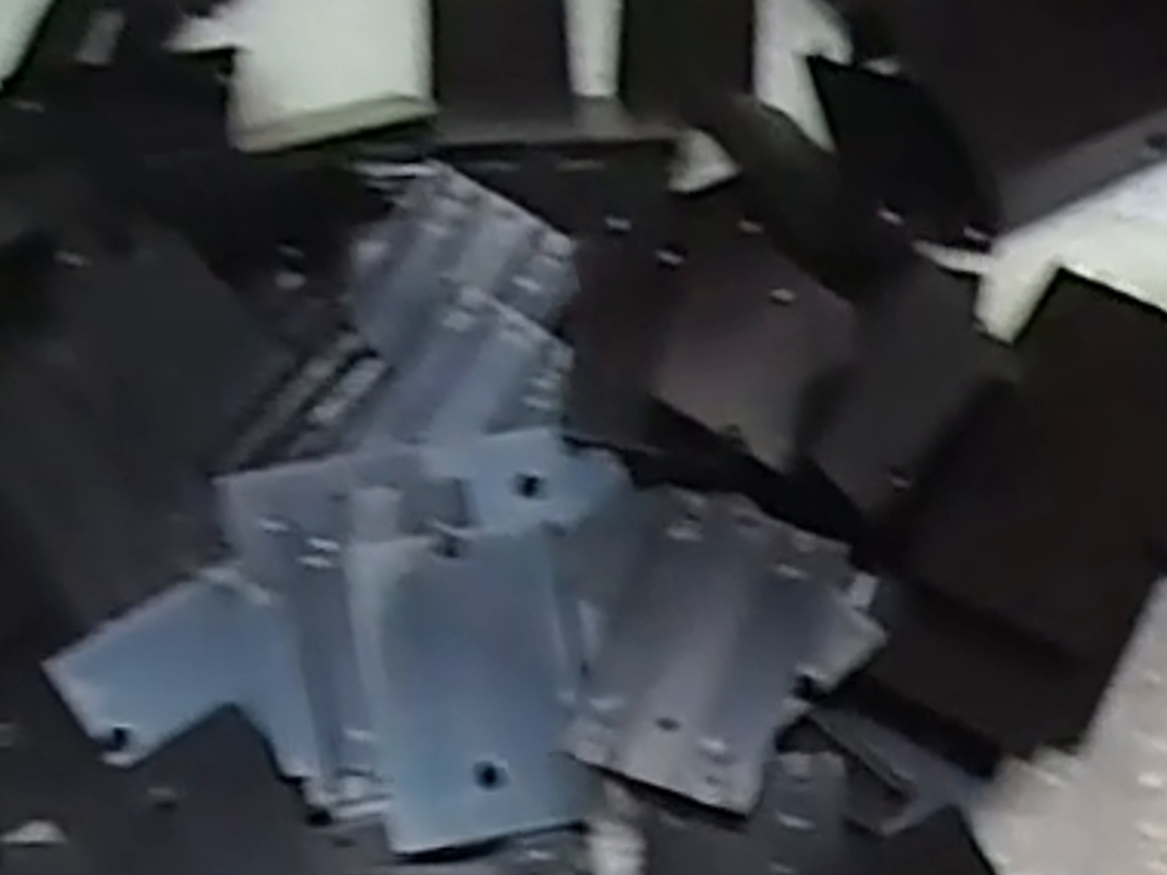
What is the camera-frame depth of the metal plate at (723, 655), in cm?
31.2
